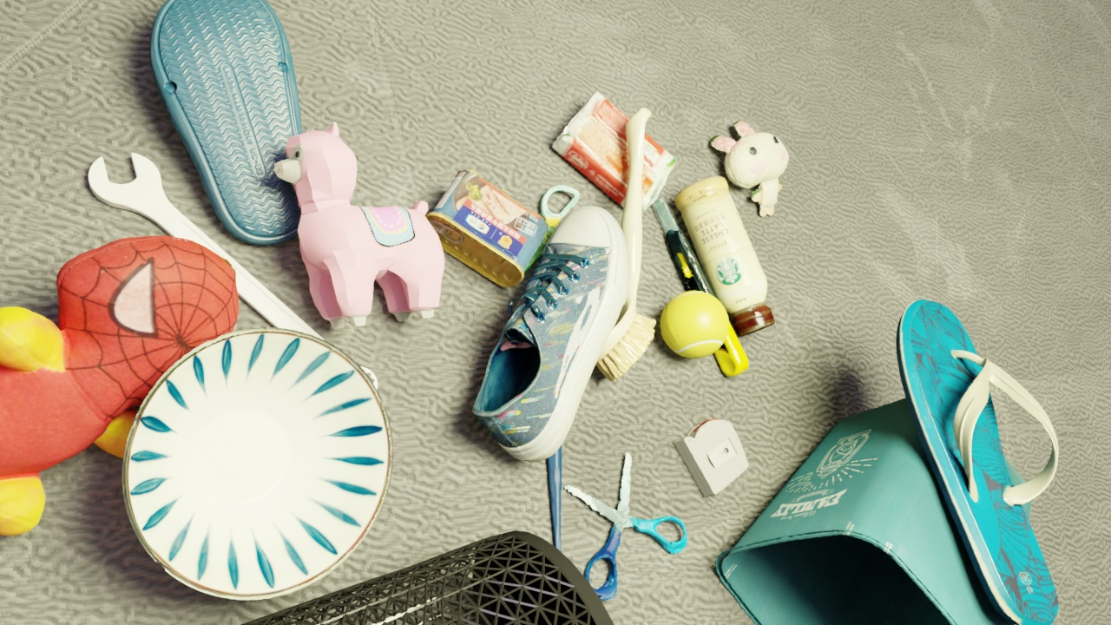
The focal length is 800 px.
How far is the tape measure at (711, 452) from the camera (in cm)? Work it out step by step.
Edges: (698, 425), (731, 483)
Actual size across the line of sight ≈ 6.4 cm
Apparent size = √((731 - 698)² + (483 - 425)²) = 67 px
Depth = focal length · actual size / apparent size = 800 · 6.4 / 67 = 76.4 cm
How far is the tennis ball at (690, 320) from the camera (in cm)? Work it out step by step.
Edges: (659, 324), (730, 324)
Actual size across the line of sight ≈ 6.9 cm
Apparent size = 730 - 659 = 71 px
Depth = focal length · actual size / apparent size = 800 · 6.9 / 71 = 77.7 cm
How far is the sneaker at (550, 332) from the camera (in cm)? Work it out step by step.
Edges: (609, 213), (505, 451)
Actual size across the line of sight ≈ 21.9 cm
Apparent size = √((609 - 505)² + (451 - 213)²) = 260 px
Depth = focal length · actual size / apparent size = 800 · 21.9 / 260 = 67.4 cm
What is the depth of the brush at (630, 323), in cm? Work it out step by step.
Edges: (649, 109), (614, 380)
Actual size across the line of sight ≈ 25.7 cm
Apparent size = √((649 - 614)² + (380 - 109)²) = 273 px
Depth = focal length · actual size / apparent size = 800 · 25.7 / 273 = 75.3 cm
